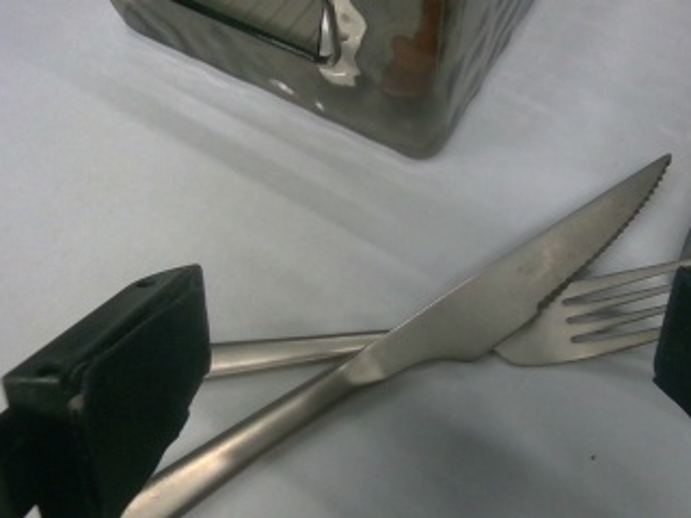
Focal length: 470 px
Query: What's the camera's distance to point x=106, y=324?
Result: ~0.070 metres.
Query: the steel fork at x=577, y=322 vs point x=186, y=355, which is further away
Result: The steel fork at x=577, y=322.
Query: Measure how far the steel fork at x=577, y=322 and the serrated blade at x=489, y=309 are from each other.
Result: ~0.028 metres.
